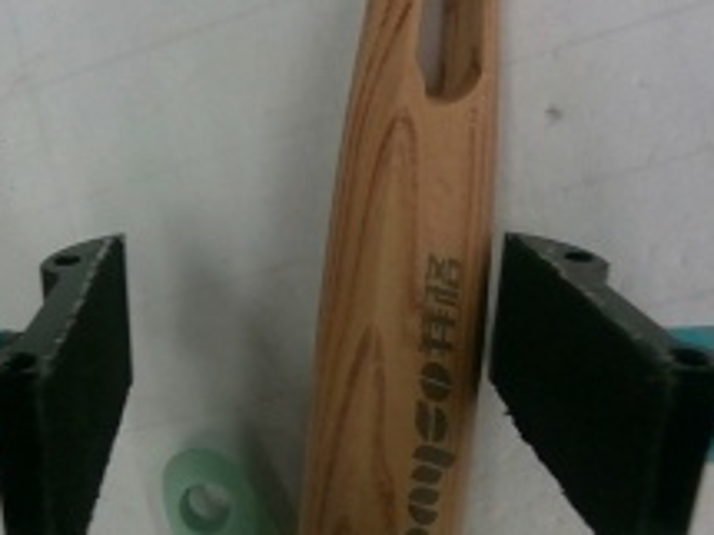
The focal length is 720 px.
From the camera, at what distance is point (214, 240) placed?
0.356ft

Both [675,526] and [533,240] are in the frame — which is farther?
[533,240]

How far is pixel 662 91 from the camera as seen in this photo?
0.105 meters

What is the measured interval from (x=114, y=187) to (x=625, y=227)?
0.075m

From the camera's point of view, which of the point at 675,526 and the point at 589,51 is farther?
the point at 589,51

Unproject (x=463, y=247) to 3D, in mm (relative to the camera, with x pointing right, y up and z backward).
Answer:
(13, 3, -93)

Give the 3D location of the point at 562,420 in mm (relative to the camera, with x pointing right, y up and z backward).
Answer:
(21, -16, -80)

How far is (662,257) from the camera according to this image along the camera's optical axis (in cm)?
10.6

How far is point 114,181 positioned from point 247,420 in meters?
0.043

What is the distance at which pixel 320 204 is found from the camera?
0.108 metres

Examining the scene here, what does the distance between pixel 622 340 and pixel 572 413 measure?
12mm

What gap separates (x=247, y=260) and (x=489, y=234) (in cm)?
3.6

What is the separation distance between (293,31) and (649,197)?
55 millimetres

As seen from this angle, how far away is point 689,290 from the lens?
10.6 cm

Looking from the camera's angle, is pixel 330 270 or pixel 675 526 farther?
pixel 330 270

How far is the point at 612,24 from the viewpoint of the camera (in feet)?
0.343

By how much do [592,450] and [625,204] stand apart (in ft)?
0.139

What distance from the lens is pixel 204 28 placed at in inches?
4.20

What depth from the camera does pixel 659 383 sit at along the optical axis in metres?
0.066

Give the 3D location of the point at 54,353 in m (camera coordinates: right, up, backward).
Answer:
(-0.028, -0.008, -0.063)

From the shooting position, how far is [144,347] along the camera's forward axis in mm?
110
